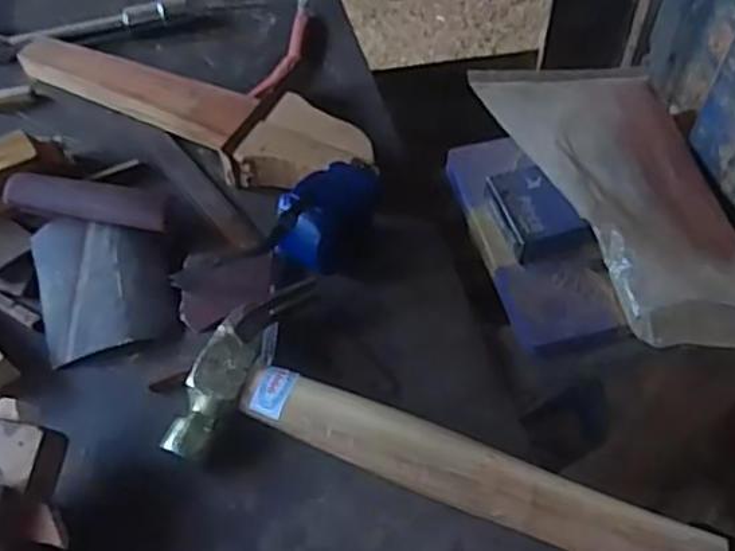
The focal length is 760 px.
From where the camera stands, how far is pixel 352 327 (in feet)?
1.571

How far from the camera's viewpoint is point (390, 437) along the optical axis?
409mm

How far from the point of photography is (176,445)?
0.412m

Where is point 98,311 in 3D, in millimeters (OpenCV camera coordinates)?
(-165, 22, 471)

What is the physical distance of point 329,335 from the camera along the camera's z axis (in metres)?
0.475

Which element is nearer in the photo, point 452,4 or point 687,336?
point 687,336

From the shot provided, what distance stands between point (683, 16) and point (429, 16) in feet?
4.630

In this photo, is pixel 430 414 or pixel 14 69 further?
pixel 14 69

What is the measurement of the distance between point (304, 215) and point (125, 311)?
126 millimetres

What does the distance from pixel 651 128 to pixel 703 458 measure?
477 millimetres

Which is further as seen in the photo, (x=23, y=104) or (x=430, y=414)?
(x=23, y=104)

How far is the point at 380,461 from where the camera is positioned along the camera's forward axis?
40.8cm

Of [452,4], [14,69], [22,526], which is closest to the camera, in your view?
[22,526]

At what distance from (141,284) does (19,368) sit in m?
0.086

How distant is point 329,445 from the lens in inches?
16.25

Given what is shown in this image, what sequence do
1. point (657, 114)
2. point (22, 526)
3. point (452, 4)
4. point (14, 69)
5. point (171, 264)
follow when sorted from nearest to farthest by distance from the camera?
point (22, 526), point (171, 264), point (657, 114), point (14, 69), point (452, 4)

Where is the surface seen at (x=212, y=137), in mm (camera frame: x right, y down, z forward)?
(-110, -98, 548)

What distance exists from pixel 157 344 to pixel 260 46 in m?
0.293

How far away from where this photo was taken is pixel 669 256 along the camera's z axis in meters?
0.418

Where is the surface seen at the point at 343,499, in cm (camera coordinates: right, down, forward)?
(-1.3, 12.1, 41.2)

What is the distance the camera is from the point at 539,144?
1.582 feet

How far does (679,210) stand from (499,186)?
0.114 metres

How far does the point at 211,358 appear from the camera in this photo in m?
0.428
